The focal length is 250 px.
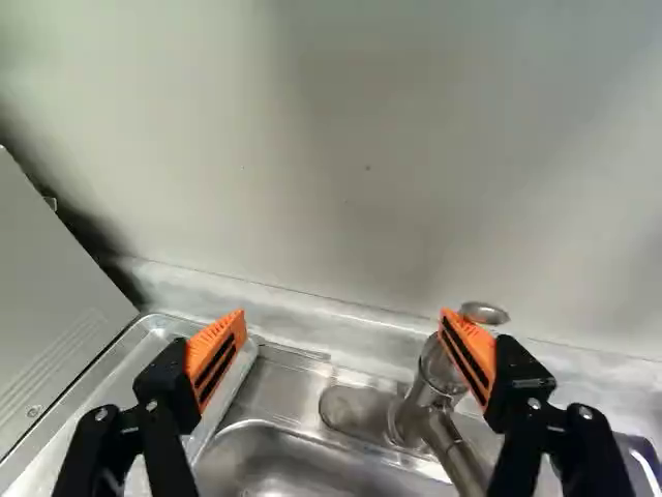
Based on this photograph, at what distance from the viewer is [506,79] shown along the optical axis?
0.162 meters

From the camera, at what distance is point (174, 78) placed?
21.6 cm

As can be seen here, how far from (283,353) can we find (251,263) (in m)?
0.158

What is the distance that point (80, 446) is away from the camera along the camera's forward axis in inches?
3.41

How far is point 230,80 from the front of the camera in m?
0.206

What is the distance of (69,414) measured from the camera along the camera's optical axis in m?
0.329

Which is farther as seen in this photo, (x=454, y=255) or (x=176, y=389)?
(x=454, y=255)

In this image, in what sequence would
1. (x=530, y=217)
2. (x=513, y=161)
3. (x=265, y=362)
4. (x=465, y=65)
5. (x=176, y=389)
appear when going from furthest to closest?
1. (x=265, y=362)
2. (x=530, y=217)
3. (x=513, y=161)
4. (x=465, y=65)
5. (x=176, y=389)

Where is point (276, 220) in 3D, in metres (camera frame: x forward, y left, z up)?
(0.296, 0.077, 0.049)

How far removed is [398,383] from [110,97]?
494 mm

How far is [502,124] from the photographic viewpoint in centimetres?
18.0

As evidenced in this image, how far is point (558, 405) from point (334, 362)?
32.3 cm

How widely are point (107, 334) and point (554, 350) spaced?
2.104 feet

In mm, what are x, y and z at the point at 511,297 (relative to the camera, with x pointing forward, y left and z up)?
(283, -198, -42)

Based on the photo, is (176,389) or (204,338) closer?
(176,389)

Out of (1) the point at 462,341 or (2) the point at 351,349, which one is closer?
(1) the point at 462,341

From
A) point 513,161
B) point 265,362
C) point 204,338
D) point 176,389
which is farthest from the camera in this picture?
point 265,362

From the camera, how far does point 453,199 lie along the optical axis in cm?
22.6

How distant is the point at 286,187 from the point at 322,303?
180mm

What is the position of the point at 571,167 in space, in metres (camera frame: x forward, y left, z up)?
(0.185, -0.178, 0.073)

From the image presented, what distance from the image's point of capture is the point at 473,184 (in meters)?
0.213

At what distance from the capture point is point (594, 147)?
0.173 meters

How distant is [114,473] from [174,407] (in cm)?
2.9
